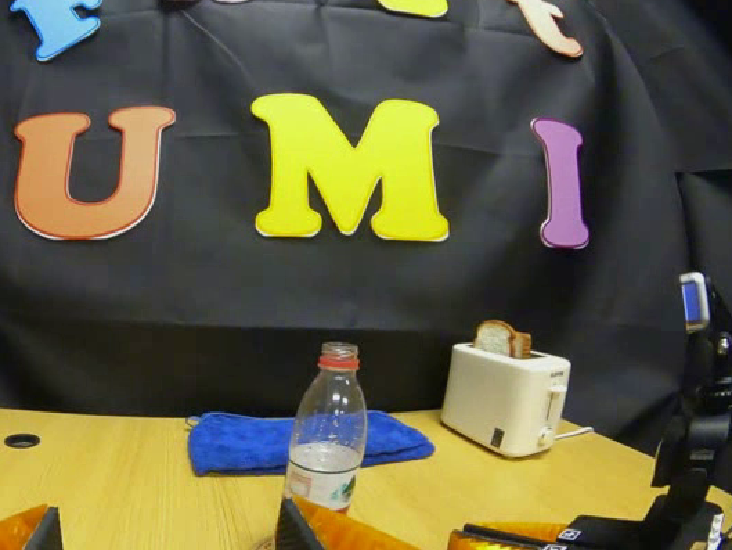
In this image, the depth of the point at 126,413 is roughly 584 mm.
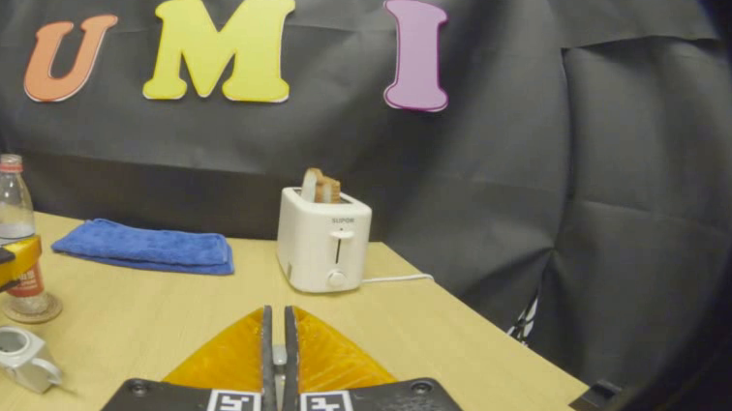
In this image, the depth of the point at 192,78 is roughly 587 mm.
